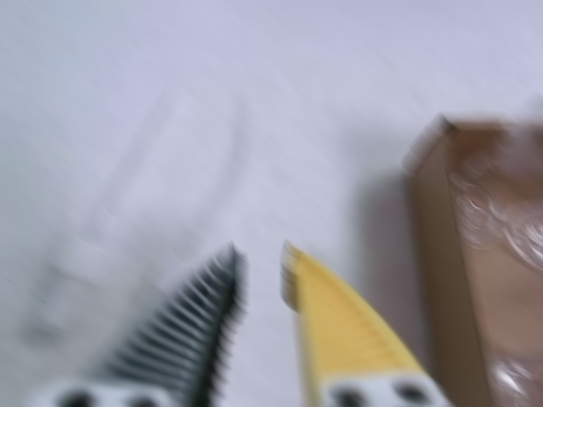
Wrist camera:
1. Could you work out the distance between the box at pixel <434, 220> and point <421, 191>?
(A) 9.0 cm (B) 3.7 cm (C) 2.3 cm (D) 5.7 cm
C
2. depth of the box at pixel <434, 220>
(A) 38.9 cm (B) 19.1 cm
B
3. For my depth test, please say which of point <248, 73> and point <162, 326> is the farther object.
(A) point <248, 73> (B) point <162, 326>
A
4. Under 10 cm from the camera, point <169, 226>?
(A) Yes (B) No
B
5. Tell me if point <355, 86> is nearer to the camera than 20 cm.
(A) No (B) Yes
A
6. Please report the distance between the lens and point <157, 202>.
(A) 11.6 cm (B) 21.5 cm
B
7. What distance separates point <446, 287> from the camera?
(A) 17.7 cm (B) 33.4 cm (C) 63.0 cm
A
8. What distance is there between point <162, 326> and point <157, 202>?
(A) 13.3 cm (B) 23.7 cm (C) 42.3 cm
A
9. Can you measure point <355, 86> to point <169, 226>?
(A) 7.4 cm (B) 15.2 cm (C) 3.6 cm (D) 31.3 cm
B
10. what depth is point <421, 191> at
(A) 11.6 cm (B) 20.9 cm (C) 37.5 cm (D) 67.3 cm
B
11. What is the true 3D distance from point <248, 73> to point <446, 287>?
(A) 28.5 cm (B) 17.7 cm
B
